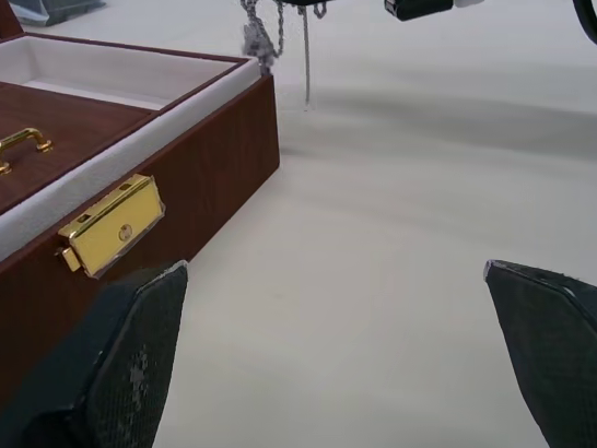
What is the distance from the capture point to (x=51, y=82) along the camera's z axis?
264mm

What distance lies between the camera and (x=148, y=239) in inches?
5.90

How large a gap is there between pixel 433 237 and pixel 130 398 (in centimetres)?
14.3

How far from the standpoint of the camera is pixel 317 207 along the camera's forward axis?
0.204 metres

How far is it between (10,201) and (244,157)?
0.340 feet

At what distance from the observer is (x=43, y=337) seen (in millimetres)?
120

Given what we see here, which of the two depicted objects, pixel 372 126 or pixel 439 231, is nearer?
pixel 439 231

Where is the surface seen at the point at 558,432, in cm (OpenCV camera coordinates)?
(4.5, 3.6, 7.3)

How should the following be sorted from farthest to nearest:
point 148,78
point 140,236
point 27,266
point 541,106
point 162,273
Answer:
point 541,106, point 148,78, point 140,236, point 27,266, point 162,273

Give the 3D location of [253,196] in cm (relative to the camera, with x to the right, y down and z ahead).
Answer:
(-2.3, -1.4, 21.5)

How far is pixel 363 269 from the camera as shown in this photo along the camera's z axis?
0.170 meters

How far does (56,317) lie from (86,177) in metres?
0.041

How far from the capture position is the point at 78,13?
56.2 centimetres

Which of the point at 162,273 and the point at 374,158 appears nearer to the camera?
the point at 162,273

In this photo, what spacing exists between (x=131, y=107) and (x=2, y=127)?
43mm

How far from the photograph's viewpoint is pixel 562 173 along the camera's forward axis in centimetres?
21.4

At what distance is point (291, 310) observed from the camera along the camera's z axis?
155mm

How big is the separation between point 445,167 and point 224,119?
11.7 cm

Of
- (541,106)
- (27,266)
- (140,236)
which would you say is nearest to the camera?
(27,266)

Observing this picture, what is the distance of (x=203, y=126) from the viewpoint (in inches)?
6.55

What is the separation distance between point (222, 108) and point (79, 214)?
77mm

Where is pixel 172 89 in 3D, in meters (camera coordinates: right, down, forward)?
(-0.066, -0.070, 0.225)

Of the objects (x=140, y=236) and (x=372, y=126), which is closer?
(x=140, y=236)
